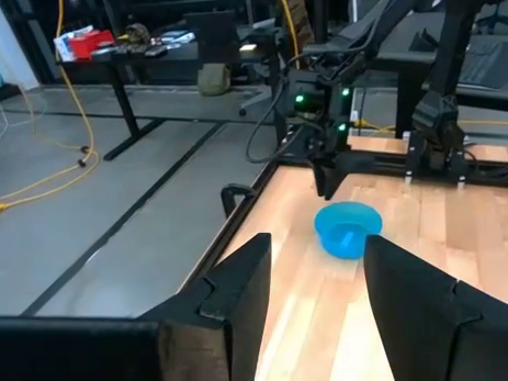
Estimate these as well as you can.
How far away does the blue bowl sit from the point where this was shot? -> about 64.7cm
Tell me how wide the blue bowl is. -> about 11.5cm
